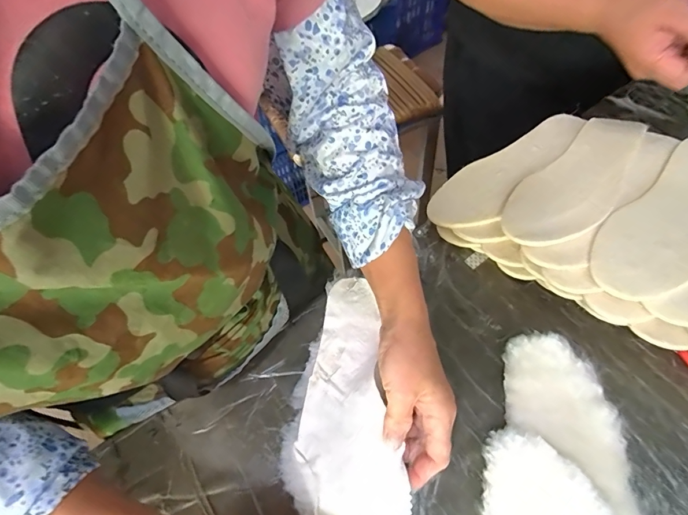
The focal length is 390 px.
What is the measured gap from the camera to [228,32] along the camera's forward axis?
188 millimetres

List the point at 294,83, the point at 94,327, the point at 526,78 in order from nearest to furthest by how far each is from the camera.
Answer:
1. the point at 94,327
2. the point at 294,83
3. the point at 526,78

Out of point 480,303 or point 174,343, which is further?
point 480,303

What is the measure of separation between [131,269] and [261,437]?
24.0 centimetres

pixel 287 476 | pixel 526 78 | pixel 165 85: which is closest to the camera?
pixel 165 85

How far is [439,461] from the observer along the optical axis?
0.294m

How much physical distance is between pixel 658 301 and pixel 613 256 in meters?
0.054

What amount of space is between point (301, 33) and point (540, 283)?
33.1cm

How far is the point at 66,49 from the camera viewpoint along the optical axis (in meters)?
0.150

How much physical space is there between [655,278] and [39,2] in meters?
0.446

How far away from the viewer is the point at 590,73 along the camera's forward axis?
1.954 feet

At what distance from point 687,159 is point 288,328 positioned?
0.473 m

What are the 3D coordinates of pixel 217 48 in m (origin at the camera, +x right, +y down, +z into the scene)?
(-0.059, -0.097, 0.187)

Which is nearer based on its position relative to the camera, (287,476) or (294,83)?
(294,83)

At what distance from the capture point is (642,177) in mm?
423

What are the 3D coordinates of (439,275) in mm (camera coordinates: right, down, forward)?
(107, 21, 434)

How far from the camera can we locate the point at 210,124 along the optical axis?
0.657 ft

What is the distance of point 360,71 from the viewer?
310 millimetres

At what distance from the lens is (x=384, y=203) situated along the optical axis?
30.0 centimetres

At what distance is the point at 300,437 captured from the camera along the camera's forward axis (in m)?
0.339

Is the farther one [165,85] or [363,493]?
[363,493]

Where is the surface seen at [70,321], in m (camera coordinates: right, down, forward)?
(-0.131, 0.031, 0.186)

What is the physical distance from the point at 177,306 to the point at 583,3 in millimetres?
516
